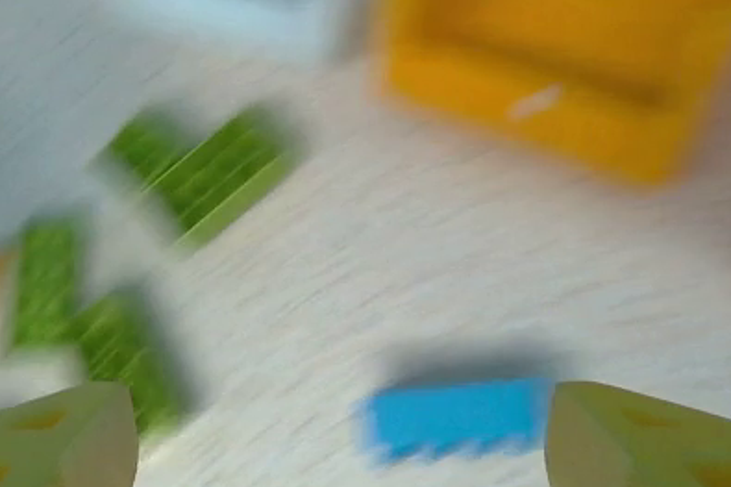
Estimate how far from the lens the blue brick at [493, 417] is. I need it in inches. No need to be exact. 10 inches
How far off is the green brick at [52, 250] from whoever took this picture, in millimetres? 345 millimetres
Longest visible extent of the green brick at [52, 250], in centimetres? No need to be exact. 6 centimetres
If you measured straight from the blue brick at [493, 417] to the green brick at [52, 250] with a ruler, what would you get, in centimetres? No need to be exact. 22 centimetres
